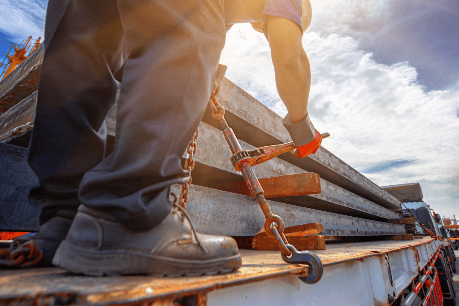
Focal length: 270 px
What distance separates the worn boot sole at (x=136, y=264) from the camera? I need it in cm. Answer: 43.7 cm
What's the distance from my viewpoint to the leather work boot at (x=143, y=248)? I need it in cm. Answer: 44.4 cm
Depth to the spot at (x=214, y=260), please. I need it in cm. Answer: 46.8 cm
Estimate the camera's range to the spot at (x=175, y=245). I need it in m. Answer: 0.456 m
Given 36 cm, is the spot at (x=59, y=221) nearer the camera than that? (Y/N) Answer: N
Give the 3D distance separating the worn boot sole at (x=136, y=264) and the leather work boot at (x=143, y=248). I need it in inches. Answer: 1.0 in
